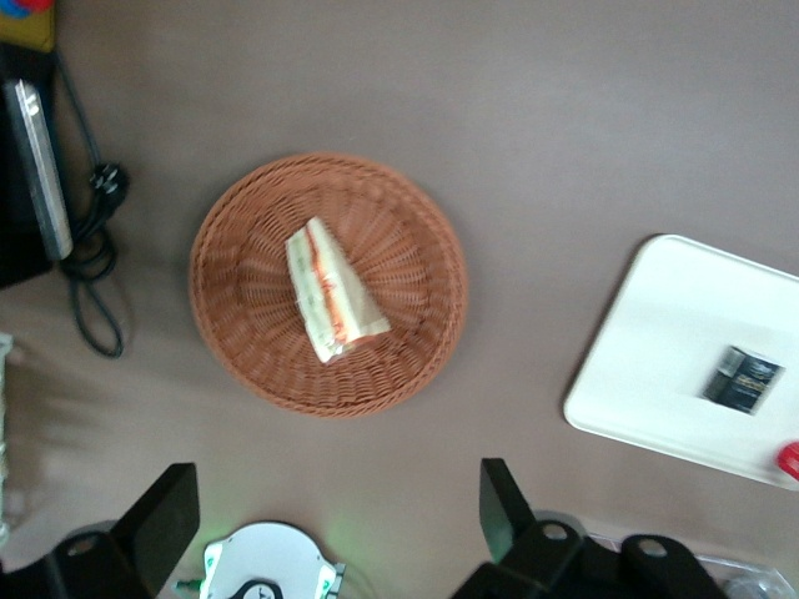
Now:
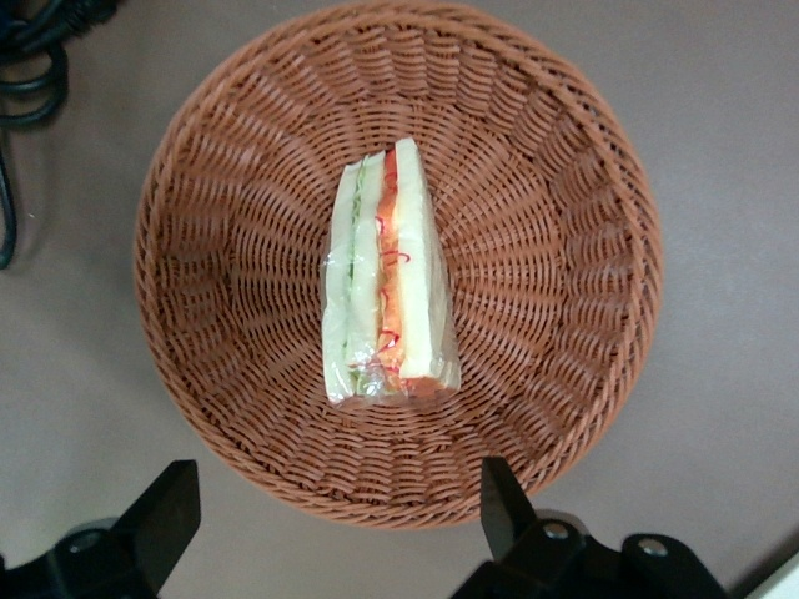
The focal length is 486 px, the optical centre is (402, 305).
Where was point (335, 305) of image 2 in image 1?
[309, 319]
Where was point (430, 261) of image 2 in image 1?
[345, 283]
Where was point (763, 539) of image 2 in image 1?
[575, 346]
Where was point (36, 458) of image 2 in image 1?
[178, 450]
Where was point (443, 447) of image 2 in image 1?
[394, 361]
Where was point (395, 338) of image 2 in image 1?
[340, 326]
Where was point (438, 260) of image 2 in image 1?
[352, 275]
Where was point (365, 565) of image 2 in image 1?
[380, 438]
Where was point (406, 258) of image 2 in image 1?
[333, 287]
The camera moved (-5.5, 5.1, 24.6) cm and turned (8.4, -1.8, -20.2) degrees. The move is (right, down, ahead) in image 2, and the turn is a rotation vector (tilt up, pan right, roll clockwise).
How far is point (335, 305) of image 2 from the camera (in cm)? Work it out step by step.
Match in image 1: (309, 319)
Lens distortion: small
With the camera's turn undone = (309, 319) rotated by (-8.4, 1.8, 20.2) degrees = (312, 359)
Disparity in y = 359 − 305 = 54 px
Pixels from centre = 359 − 305 = 54 px
Depth = (focal length × move down − pixels from centre × move ahead) ÷ disparity = (486 × 5.1 − 54 × 24.6) ÷ 54 = (2478.6 − 1328.4) ÷ 54 = 1150.2 ÷ 54 = 21.3 cm
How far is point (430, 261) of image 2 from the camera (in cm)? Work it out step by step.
Match in image 1: (345, 283)
Lens distortion: small
With the camera's turn undone = (345, 283) rotated by (-8.4, 1.8, 20.2) degrees = (359, 337)
Disparity in y = 337 − 261 = 76 px
Pixels from centre = 337 − 305 = 32 px
Depth = (focal length × move down − pixels from centre × move ahead) ÷ disparity = (486 × 5.1 − 32 × 24.6) ÷ 76 = (2478.6 − 787.2) ÷ 76 = 1691.4 ÷ 76 = 22.3 cm
